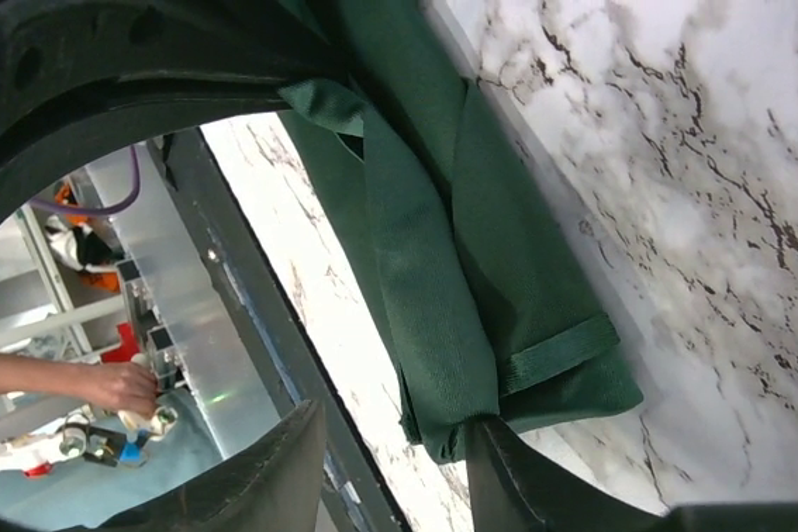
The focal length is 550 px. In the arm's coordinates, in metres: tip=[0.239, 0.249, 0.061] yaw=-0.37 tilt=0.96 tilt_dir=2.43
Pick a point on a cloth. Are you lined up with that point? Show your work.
Cloth: pixel (491, 323)
Going straight down, the gripper lands at: (518, 350)
Offset right in the image ≈ 0.009 m (measured in the arm's xy plane; from this camera angle, the point appears left of the landing spot)
Offset up in the image ≈ 0.024 m
Image right, in the arm's axes = (cos(yaw), sin(yaw)) = (cos(-0.37), sin(-0.37)) = (0.932, -0.362)
Image up, in the arm's axes = (-sin(yaw), cos(yaw)) = (0.362, 0.932)
Move = offset right × image right + offset up × image up = 0.009 × (0.932, -0.362) + 0.024 × (0.362, 0.932) = (0.017, 0.019) m
New position = tip + move = (0.239, 0.249) + (0.017, 0.019) = (0.256, 0.268) m
Distance to move = √(0.017² + 0.019²) = 0.025 m
Lined up (within 0.02 m)? 0.025 ≥ 0.02, so no
